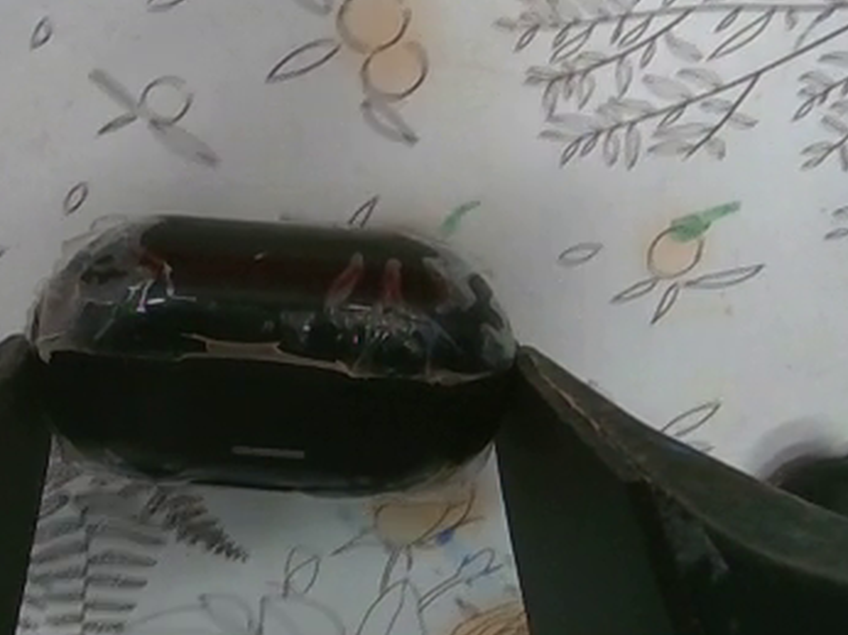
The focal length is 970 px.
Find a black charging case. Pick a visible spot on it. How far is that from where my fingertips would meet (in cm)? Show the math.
Where the fingertips would meet: at (275, 365), depth ≈ 14.9 cm
Black charging case: at (224, 351), depth ≈ 12.1 cm
Forward = object depth - fingertip depth = 12.1 - 14.9 = -2.8 cm
Right of the fingertips ≈ -0.6 cm
Down from the fingertips ≈ -0.5 cm
Distance = √(forward² + right² + down²) = √((-2.8)² + (-0.6)² + (-0.5)²) = 2.9 cm
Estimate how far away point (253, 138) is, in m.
0.140
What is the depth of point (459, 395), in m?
0.124
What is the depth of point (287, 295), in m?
0.122
